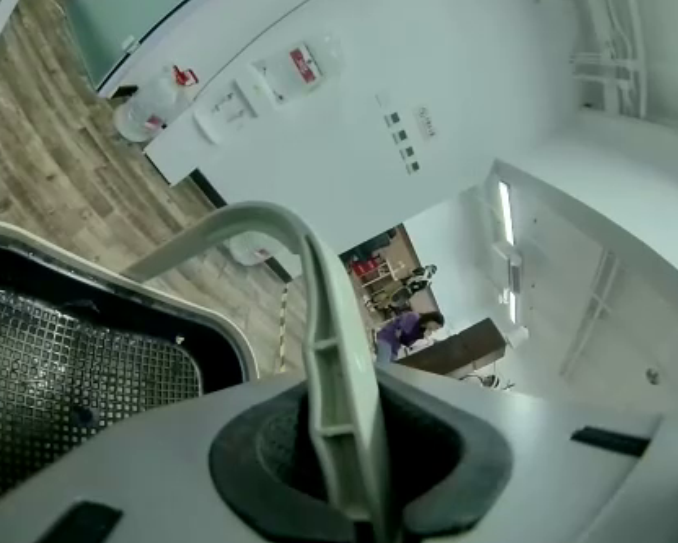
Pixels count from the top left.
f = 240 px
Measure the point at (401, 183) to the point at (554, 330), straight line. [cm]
474.7 centimetres
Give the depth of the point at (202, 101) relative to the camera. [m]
1.010 metres
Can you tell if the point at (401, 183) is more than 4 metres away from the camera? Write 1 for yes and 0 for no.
0
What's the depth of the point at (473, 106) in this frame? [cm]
134.8 centimetres
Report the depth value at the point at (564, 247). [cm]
277.4 centimetres
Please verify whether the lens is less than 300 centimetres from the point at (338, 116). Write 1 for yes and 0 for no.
1
